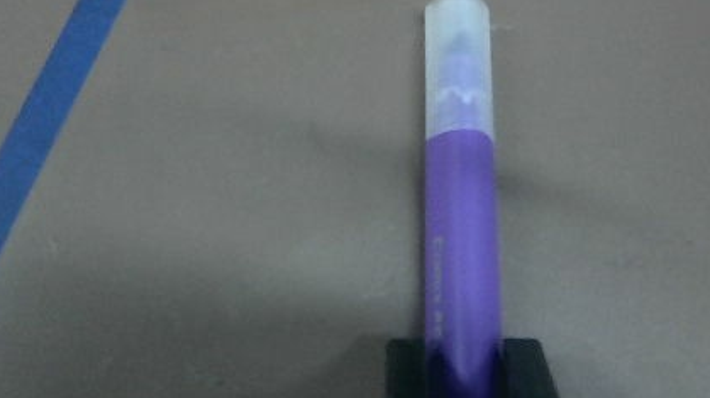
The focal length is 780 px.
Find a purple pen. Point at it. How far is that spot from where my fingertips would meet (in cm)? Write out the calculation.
Where the fingertips would meet: pixel (463, 389), depth ≈ 16.0 cm
Purple pen: pixel (460, 176), depth ≈ 17.1 cm
Forward = object depth - fingertip depth = 17.1 - 16.0 = 1.1 cm
Right of the fingertips ≈ 0.0 cm
Down from the fingertips ≈ -4.2 cm
Total distance = √(forward² + right² + down²) = √(1.1² + 0.0² + (-4.2)²) = 4.3 cm
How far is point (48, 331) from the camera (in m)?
0.159
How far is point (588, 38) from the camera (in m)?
0.203
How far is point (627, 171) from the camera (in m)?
0.188
